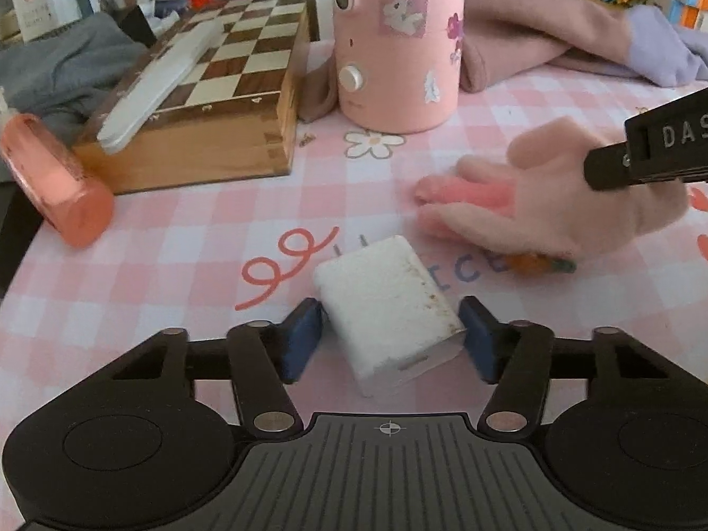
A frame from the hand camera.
the pink stickered cylinder seen at (398, 3) ↔ the pink checked tablecloth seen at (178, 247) distance:
17.6 centimeters
real distance the fluffy pink glove seen at (523, 205) to the pink bottle seen at (51, 183):
25.3 centimeters
the white charger block width across:
4.1 centimeters
the pink checked tablecloth or the white charger block in front:
the white charger block
shallower of the pink stickered cylinder and the wooden chessboard box:
the pink stickered cylinder
